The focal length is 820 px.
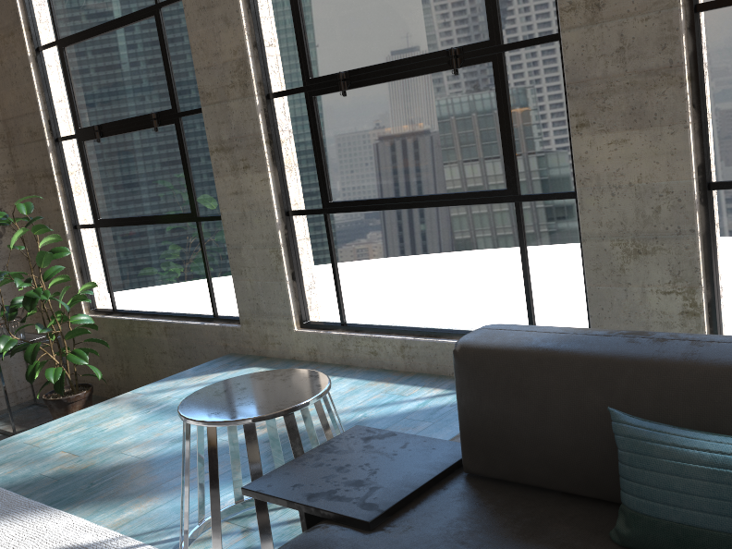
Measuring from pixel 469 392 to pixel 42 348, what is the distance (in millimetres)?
4140

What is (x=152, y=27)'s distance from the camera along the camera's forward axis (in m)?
4.85

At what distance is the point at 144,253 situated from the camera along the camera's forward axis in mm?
5454

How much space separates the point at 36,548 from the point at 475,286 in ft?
6.77

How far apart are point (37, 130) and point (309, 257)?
265cm

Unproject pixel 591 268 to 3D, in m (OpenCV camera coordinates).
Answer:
(0.90, -0.02, 3.25)

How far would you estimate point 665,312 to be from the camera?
10.1 ft

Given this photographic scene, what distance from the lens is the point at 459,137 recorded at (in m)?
3.61

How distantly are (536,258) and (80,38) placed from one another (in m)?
3.50

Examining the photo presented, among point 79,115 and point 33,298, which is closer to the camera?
point 33,298

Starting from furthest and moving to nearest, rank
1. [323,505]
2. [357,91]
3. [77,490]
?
1. [357,91]
2. [77,490]
3. [323,505]

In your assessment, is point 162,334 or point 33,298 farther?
point 162,334

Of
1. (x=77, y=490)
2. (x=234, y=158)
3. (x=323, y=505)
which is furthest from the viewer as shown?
(x=234, y=158)

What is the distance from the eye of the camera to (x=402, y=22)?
12.1 feet

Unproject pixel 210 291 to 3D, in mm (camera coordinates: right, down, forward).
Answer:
(-955, 105, 5058)

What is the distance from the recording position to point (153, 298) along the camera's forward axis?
18.1 feet

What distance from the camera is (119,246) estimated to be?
5.63 metres

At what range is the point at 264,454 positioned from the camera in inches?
127

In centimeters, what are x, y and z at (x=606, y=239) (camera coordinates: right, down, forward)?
(94, -14, 318)

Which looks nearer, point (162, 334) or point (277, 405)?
point (277, 405)

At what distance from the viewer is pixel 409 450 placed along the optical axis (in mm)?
2035

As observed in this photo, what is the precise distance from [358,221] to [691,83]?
5.81 ft

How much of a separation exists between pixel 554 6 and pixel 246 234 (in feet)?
7.09
